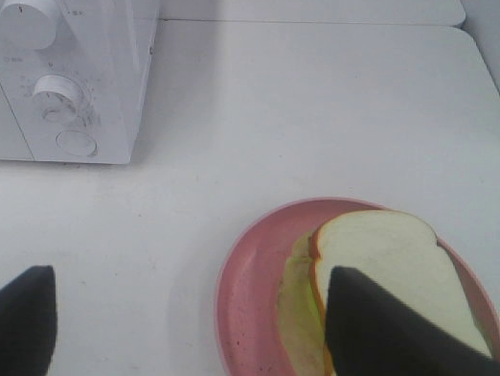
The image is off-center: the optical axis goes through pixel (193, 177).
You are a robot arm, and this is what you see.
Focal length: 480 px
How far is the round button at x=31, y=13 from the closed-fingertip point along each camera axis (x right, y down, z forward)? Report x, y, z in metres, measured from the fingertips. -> (-0.103, -0.133, 0.184)
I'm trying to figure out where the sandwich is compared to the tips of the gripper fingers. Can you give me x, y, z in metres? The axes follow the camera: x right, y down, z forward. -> (0.149, 0.022, 0.240)
